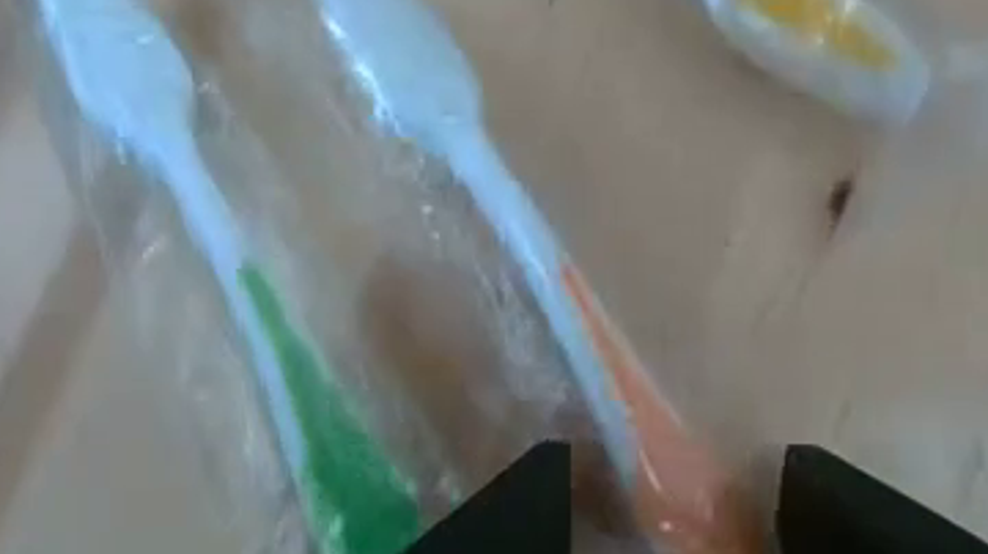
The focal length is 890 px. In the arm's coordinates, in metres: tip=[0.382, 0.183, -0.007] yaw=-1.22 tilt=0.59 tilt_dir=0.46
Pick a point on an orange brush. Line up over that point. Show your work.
Orange brush: at (621, 423)
Going straight down, the gripper lands at: (675, 479)
Offset right in the picture ~ -0.006 m
Offset up in the picture ~ 0.007 m
Picture right, in the arm's axes = (cos(yaw), sin(yaw)) = (cos(-1.22), sin(-1.22)) = (0.344, -0.939)
Picture up, in the arm's axes = (-sin(yaw), cos(yaw)) = (0.939, 0.344)
Move = offset right * picture right + offset up * picture up = -0.006 * (0.344, -0.939) + 0.007 * (0.939, 0.344) = (0.005, 0.008) m
New position = tip + move = (0.382, 0.183) + (0.005, 0.008) = (0.387, 0.191) m
Length of the move = sqrt(0.005**2 + 0.008**2) = 0.009 m
Lined up before the move (within 0.02 m)? 0.009 < 0.02, so yes
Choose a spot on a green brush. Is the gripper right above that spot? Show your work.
Green brush: at (278, 390)
Going straight down, the gripper lands at: (675, 479)
Offset right in the picture ~ -0.051 m
Offset up in the picture ~ 0.011 m
Picture right, in the arm's axes = (cos(yaw), sin(yaw)) = (cos(-1.22), sin(-1.22)) = (0.344, -0.939)
Picture up, in the arm's axes = (-sin(yaw), cos(yaw)) = (0.939, 0.344)
Move = offset right * picture right + offset up * picture up = -0.051 * (0.344, -0.939) + 0.011 * (0.939, 0.344) = (-0.007, 0.052) m
New position = tip + move = (0.382, 0.183) + (-0.007, 0.052) = (0.375, 0.235) m
Length of the move = sqrt((-0.007)**2 + 0.052**2) = 0.052 m
Lined up (within 0.02 m)? 0.052 >= 0.02, so no
